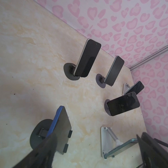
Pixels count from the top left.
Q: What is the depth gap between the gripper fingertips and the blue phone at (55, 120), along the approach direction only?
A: Roughly 7.0 centimetres ahead of the tips.
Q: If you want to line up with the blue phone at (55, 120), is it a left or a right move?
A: Left, as far as I can tell.
